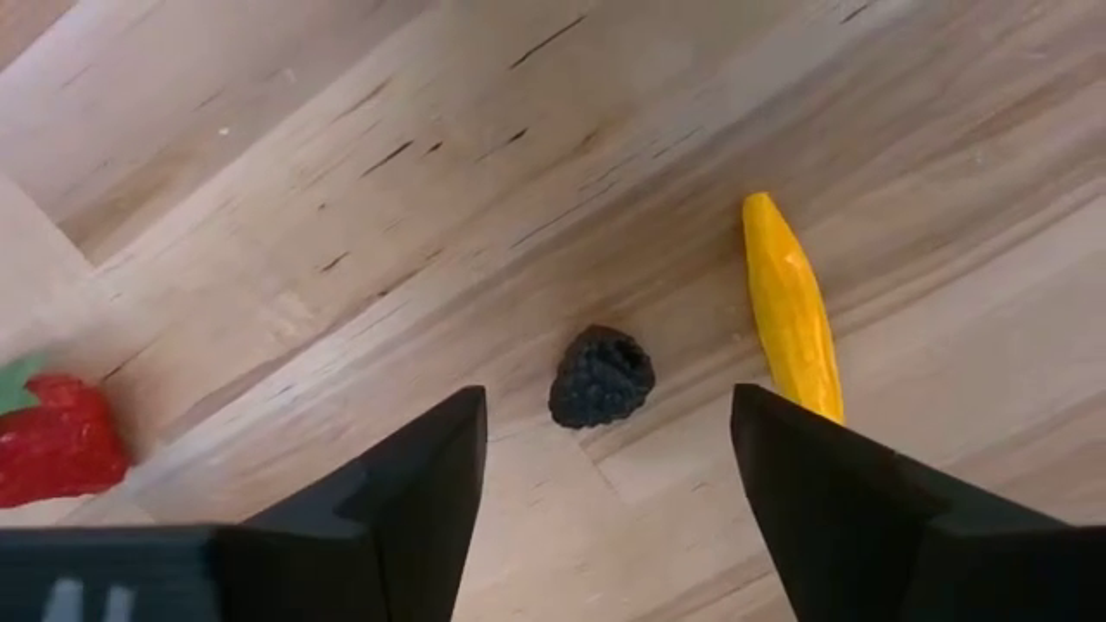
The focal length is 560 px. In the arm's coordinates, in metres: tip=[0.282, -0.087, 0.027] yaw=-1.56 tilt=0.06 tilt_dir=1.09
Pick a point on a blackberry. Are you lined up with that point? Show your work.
Blackberry: pixel (602, 377)
Spot straight below the gripper: (616, 363)
Gap right in the image ≈ -0.003 m
Gap up in the image ≈ -0.003 m
Image right, in the arm's axes = (cos(yaw), sin(yaw)) = (cos(-1.56), sin(-1.56)) = (0.011, -1.000)
Image up, in the arm's axes = (-sin(yaw), cos(yaw)) = (1.000, 0.011)
Move = gap right × image right + gap up × image up = -0.003 × (0.011, -1.000) + (-0.003) × (1.000, 0.011) = (-0.003, 0.003) m
New position = tip + move = (0.282, -0.087) + (-0.003, 0.003) = (0.279, -0.084) m
Length of the move = √((-0.003)² + 0.003²) = 0.004 m
Lined up (within 0.02 m)? 0.004 < 0.02, so yes
